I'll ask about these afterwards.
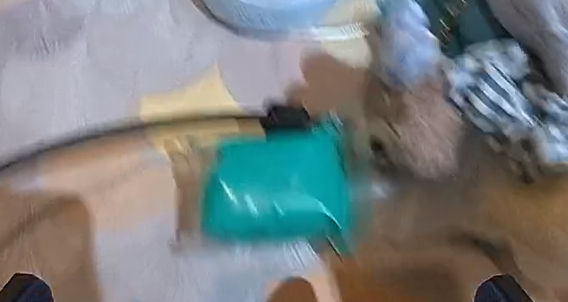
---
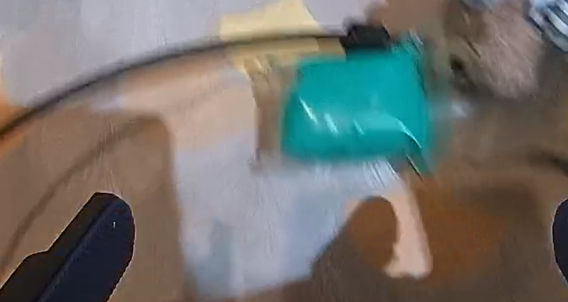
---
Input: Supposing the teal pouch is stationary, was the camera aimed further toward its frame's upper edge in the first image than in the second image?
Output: yes
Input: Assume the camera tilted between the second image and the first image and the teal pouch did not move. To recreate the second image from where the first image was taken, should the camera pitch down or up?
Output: down
